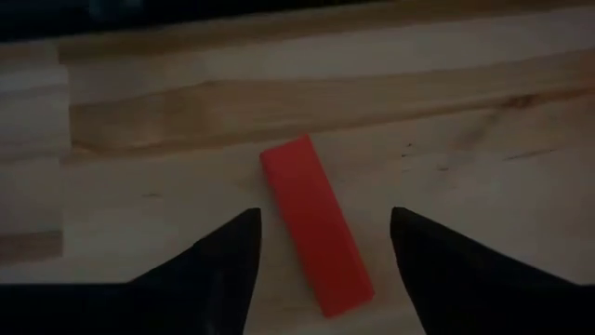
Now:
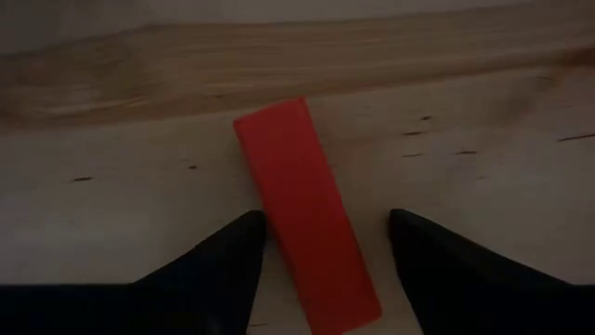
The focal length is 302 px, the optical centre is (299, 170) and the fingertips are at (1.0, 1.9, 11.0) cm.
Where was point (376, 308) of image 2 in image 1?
[370, 290]
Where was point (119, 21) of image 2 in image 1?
[185, 81]
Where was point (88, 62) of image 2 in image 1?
[160, 109]
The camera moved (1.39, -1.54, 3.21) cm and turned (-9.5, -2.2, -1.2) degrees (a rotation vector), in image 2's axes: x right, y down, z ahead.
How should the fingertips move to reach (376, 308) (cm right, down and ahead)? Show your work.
Same point in image 1: (370, 290)
Lens distortion: small
Without the rotation = (370, 290) rotated by (9.5, 2.2, 1.2) degrees = (377, 237)
Disparity in y = 237 − 308 = -71 px
Pixels from centre = 237 − 170 = 67 px
Depth = (focal length × move down − pixels from centre × move ahead) ÷ disparity = (302 × (-1.54) − 67 × 3.21) ÷ (-71) = (-465.08 − 215.07) ÷ (-71) = -680.15 ÷ (-71) = 9.6 cm
Right of the camera = (x − centre x) × depth ÷ focal length = (376 − 299) × 9.6 ÷ 302 = 2.4 cm
Down from the camera = (y − centre y) × depth ÷ focal length = (308 − 170) × 9.6 ÷ 302 = 4.4 cm
From the fingertips = (right, down, depth) − fingertips = (2.4, 4.4, 9.6) − (1.0, 1.9, 11.0) = (1.4, 2.5, -1.4) cm
Would the fingertips close on that exact spot? no
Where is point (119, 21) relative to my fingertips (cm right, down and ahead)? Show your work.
Same point in image 1: (185, 81)
Lens distortion: small
Without the rotation = (185, 81) rotated by (9.5, 2.2, 1.2) degrees = (194, 23)
Disparity in x = 194 − 119 = 75 px
Pixels from centre = 194 − 299 = -105 px
Depth = (focal length × move right − pixels from centre × move ahead) ÷ disparity = (302 × 1.39 − (-105) × 3.21) ÷ 75 = (419.78 − (-337.05)) ÷ 75 = 756.83 ÷ 75 = 10.1 cm
Right of the camera = (x − centre x) × depth ÷ focal length = (119 − 299) × 10.1 ÷ 302 = -6.0 cm
Down from the camera = (y − centre y) × depth ÷ focal length = (21 − 170) × 10.1 ÷ 302 = -5.0 cm
From the fingertips = (right, down, depth) − fingertips = (-6.0, -5.0, 10.1) − (1.0, 1.9, 11.0) = (-7.0, -6.9, -0.9) cm
Would the fingertips close on that exact spot? no
